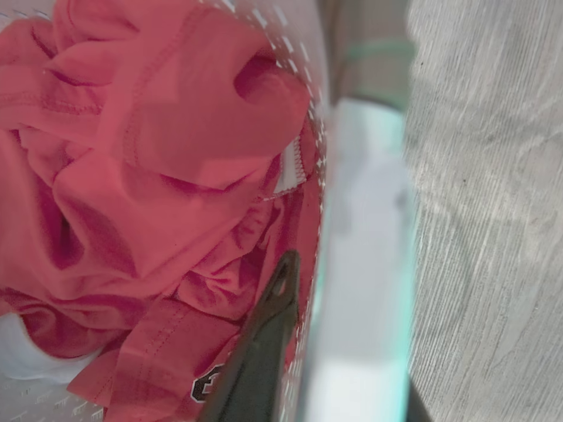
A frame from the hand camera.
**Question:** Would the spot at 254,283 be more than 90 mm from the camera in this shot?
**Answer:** Yep

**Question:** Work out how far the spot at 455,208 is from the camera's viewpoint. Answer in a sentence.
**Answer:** The depth is 194 mm.

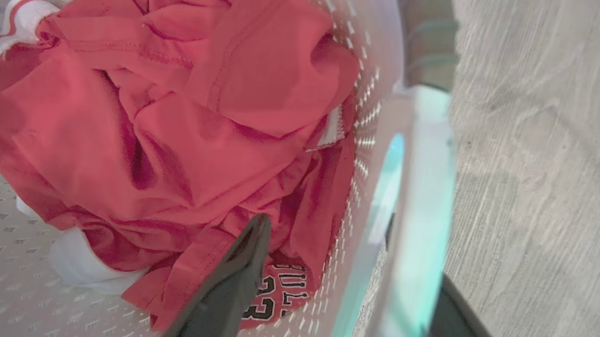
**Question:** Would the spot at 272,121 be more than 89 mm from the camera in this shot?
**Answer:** Yep

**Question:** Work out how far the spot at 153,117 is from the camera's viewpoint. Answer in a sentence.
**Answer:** The depth is 151 mm.

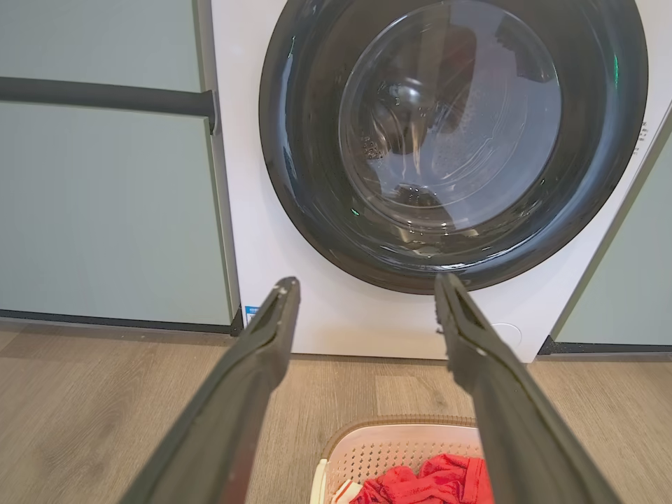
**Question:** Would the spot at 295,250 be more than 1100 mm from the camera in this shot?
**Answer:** Nope

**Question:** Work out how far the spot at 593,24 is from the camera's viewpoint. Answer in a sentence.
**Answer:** The depth is 349 mm.

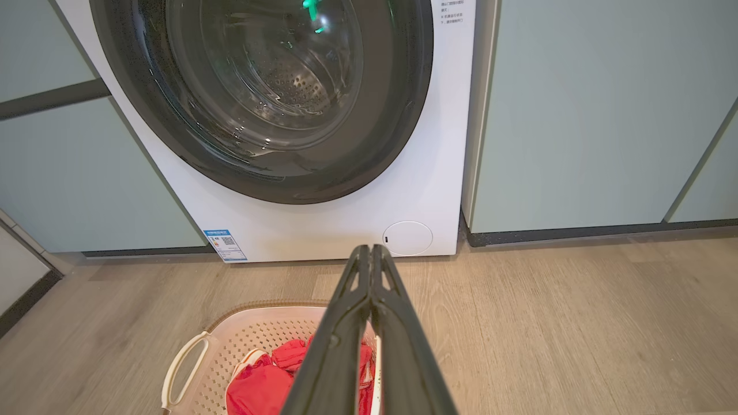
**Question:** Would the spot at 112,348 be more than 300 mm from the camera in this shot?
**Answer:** Yep

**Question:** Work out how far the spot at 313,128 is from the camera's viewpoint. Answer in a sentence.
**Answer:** The depth is 506 mm.

